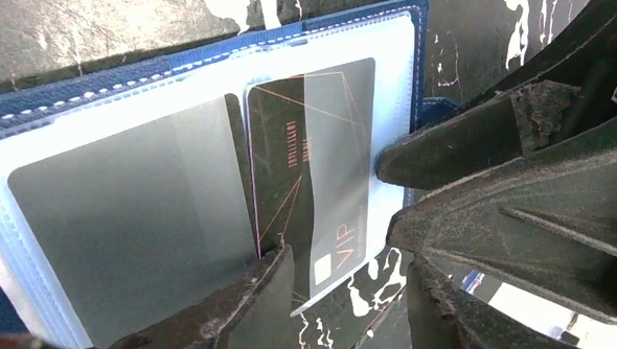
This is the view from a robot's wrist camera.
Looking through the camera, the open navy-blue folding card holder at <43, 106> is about 9.6cm away.
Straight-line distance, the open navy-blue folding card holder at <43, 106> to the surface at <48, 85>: 0.5cm.
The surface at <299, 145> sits 14.1cm from the camera.
